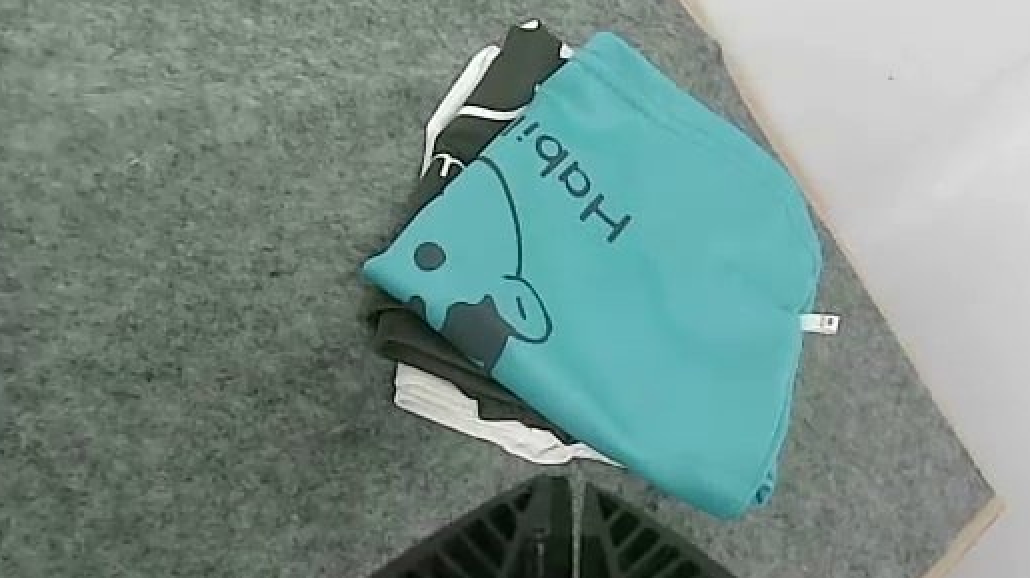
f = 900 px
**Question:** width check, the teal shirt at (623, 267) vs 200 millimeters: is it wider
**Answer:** No

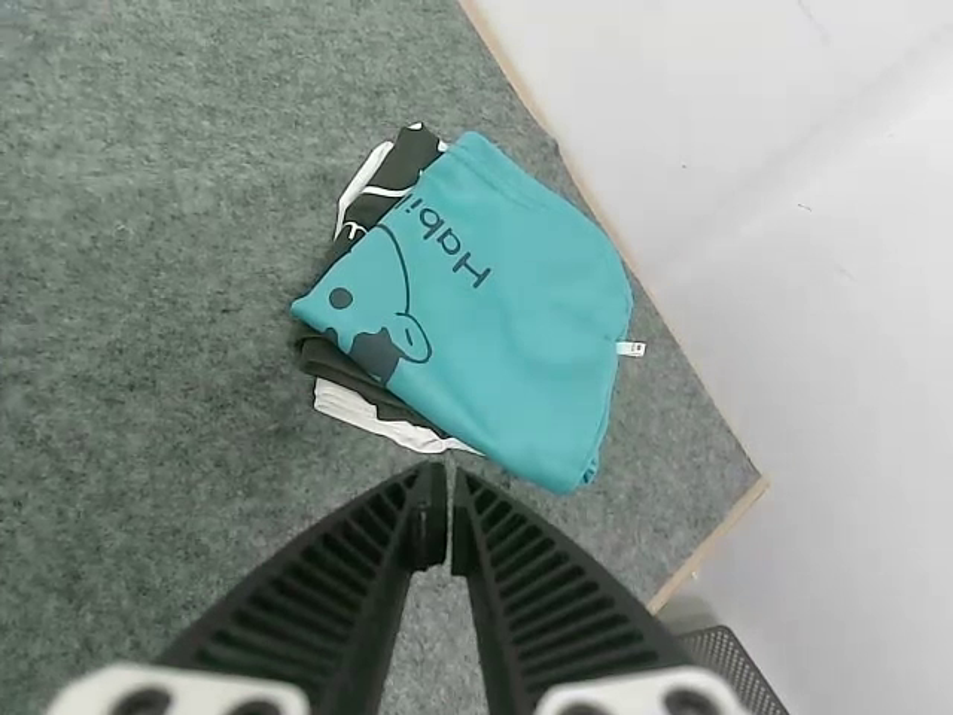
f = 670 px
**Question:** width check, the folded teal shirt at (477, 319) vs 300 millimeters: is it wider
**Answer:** No

